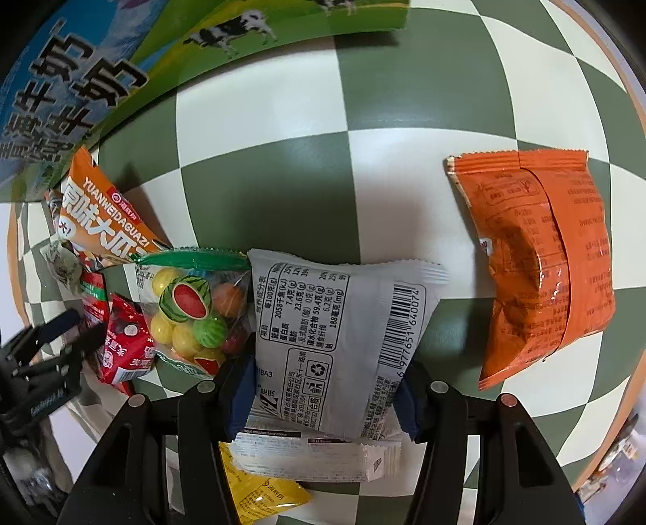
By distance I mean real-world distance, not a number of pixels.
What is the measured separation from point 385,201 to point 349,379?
70 mm

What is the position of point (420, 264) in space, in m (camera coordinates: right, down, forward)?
(0.036, -0.003, 0.087)

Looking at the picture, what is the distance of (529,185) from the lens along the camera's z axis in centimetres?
7.4

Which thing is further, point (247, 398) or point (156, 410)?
point (247, 398)

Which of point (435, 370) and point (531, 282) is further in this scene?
point (435, 370)

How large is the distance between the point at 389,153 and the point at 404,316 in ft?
0.205

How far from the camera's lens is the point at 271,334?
9.2cm

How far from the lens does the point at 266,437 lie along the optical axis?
0.108 m

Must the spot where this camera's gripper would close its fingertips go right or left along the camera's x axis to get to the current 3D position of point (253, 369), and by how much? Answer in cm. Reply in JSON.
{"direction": "left", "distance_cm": 2.9}

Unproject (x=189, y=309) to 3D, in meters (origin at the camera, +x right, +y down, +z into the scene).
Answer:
(-0.058, 0.016, 0.098)

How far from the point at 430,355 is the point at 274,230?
9.7 centimetres

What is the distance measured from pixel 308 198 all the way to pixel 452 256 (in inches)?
2.58

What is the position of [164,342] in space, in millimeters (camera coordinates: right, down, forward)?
(-83, 37, 109)

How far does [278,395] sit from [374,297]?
5.7 cm

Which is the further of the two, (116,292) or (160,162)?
(116,292)

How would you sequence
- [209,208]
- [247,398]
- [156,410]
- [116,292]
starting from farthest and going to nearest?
[116,292] → [209,208] → [247,398] → [156,410]

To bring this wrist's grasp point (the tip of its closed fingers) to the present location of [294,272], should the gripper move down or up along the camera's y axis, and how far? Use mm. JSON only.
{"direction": "up", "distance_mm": 36}

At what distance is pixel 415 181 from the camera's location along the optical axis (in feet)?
0.297

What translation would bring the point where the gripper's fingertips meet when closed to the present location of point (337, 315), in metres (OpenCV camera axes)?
(0.004, -0.021, -0.043)

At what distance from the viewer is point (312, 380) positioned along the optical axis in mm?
90

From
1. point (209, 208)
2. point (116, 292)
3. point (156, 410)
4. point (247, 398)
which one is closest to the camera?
point (156, 410)

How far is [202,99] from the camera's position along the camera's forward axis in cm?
8.5

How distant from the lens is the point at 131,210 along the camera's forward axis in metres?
0.099

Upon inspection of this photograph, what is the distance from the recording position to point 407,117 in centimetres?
8.3

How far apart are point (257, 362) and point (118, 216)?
0.333 feet

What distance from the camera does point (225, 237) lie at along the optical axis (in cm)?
10.8

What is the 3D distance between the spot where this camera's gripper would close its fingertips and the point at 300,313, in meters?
0.047
